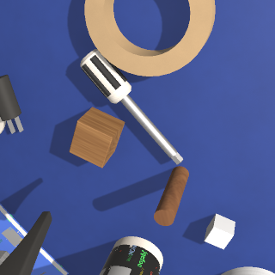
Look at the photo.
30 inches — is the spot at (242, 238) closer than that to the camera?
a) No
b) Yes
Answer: b
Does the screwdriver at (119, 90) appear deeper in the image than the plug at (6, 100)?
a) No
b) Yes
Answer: a
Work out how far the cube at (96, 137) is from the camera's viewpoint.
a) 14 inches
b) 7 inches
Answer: a
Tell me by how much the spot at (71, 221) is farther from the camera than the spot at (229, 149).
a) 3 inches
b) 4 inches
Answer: b
